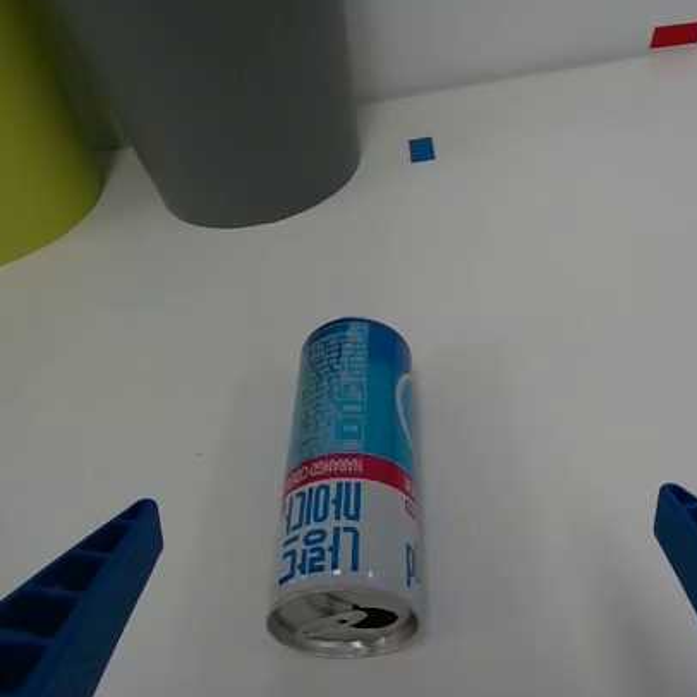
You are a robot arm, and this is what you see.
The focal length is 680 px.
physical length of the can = 0.14 m.
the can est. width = 0.05 m.
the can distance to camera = 0.24 m.
